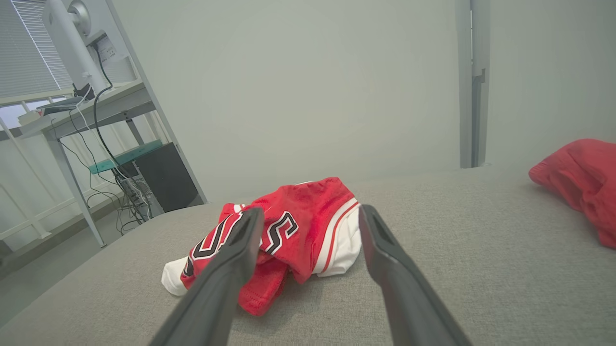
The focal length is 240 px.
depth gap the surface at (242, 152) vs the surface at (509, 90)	27.3 centimetres
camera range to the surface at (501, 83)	57.1 centimetres
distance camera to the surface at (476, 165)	67.4 centimetres
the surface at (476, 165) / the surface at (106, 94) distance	131.8 centimetres
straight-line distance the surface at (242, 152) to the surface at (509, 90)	79.2 centimetres
